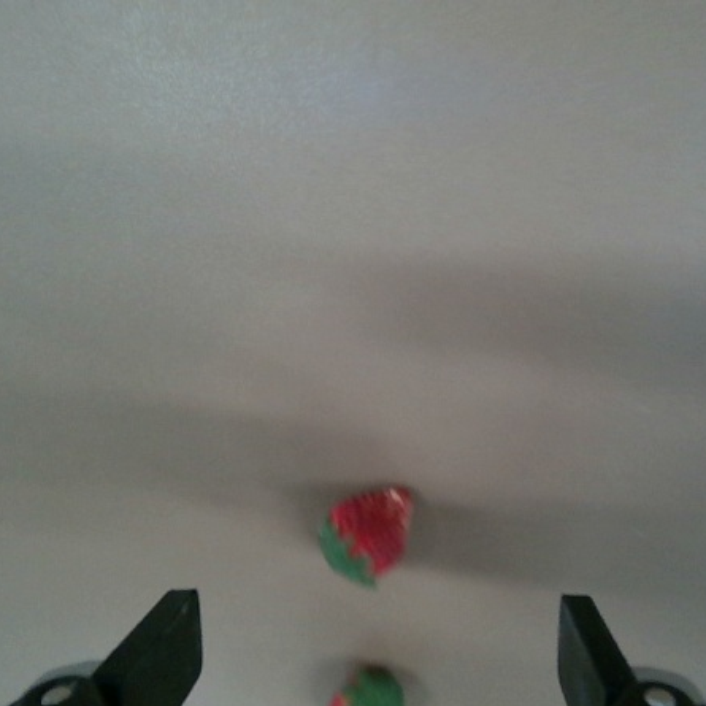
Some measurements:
Tell me the gap between the fingertips and the strawberry at pixel (364,535). Give it in cm. Round it.
Estimated at 6 centimeters.
